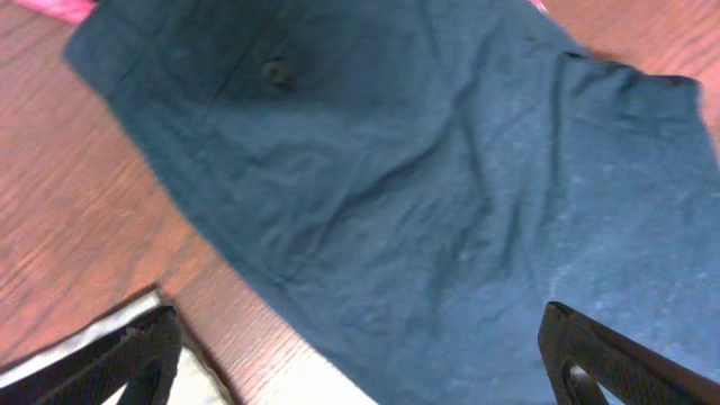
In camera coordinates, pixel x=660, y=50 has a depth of 28.3 centimeters.
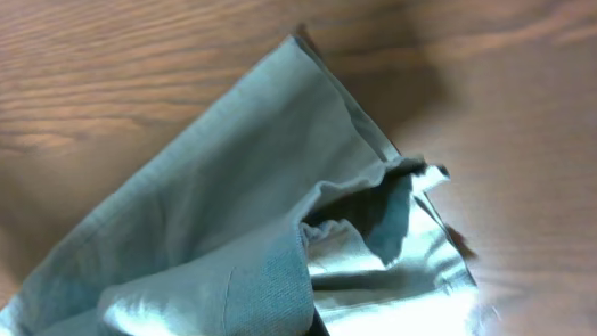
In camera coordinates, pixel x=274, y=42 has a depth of 30.6 centimeters.
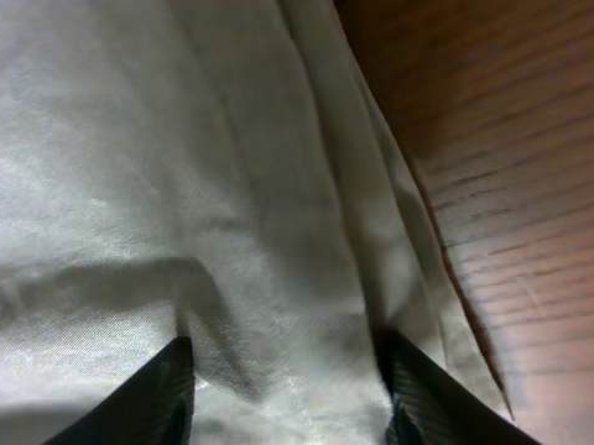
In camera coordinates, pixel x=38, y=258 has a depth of 9.7 centimeters.
